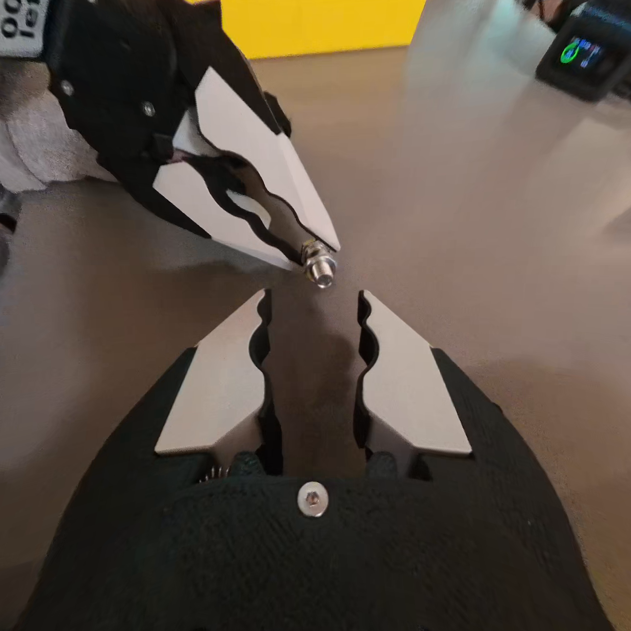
**Question:** The surface at (53,464) and the surface at (98,327): which is further from the camera?
**Answer:** surface at (98,327)

**Question:** Find the distance between the surface at (15,250) and the camera. Measure in cm.
**Answer:** 17.8

**Question:** Give the range difference of the surface at (264,58) relative to the surface at (472,327). Measure in cm.
**Answer:** 11.0

**Question:** How far away does the surface at (389,49) sit from the point where this was shot (cm)?
**Answer:** 30.6

**Question:** What's the depth of the surface at (158,372) in this frame (cm)?
**Answer:** 15.2

